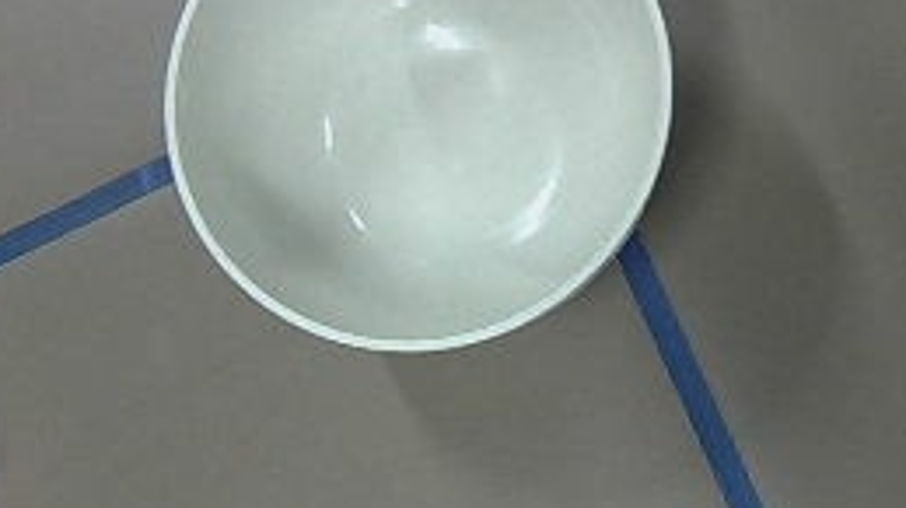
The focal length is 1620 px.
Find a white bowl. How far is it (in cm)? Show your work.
Location: (418, 75)
Endpoints: (166, 96), (669, 96)
Span in the image = 669 - 166 = 503 px
True span: about 14.9 cm
Distance = focal length * true span / span in the image = 1620 * 14.9 / 503 = 48.0 cm
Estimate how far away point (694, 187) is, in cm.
52.9
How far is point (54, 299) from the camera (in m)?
0.551
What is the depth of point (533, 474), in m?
0.526
